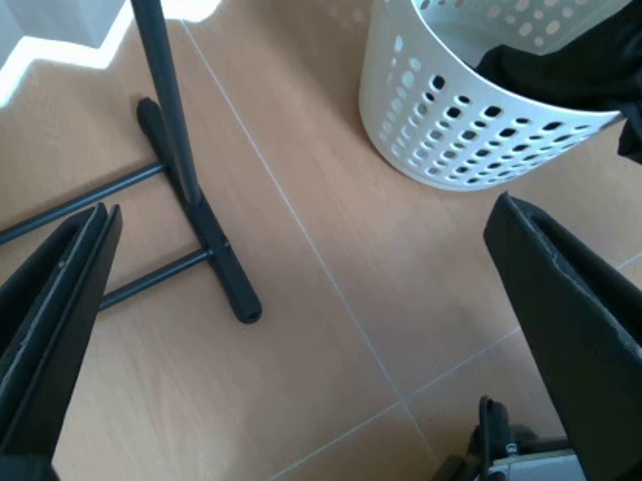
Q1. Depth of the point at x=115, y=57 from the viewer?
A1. roughly 882 millimeters

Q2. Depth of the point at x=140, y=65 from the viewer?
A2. roughly 884 millimeters

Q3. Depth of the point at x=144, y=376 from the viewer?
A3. roughly 732 millimeters

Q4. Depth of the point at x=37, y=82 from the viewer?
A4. roughly 845 millimeters

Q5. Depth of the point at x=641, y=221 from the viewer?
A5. roughly 938 millimeters

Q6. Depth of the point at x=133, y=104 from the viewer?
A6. roughly 861 millimeters

